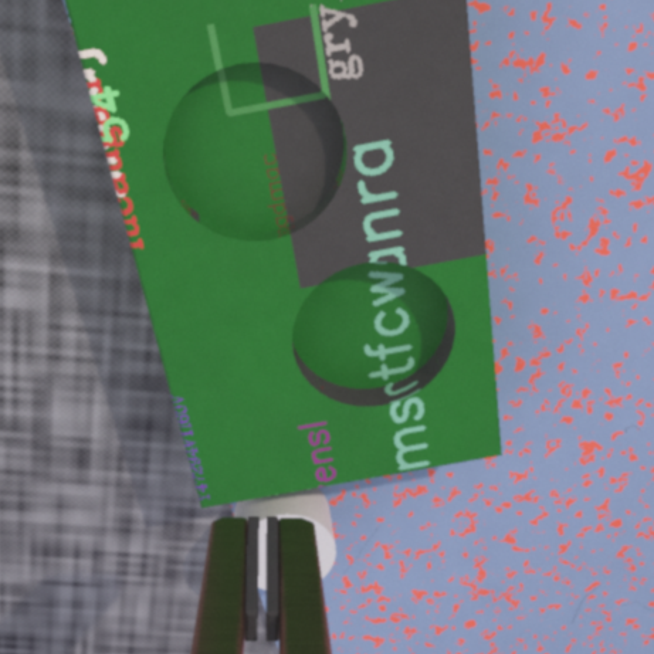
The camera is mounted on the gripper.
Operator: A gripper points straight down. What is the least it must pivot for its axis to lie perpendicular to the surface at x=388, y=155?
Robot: about 0°
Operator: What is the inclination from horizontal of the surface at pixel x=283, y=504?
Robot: about 90°
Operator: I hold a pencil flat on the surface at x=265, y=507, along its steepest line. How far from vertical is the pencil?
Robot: about 0°
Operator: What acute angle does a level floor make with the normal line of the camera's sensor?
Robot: about 62°
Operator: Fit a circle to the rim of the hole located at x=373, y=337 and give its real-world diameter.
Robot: about 3cm
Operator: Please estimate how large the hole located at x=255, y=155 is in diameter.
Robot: about 3cm
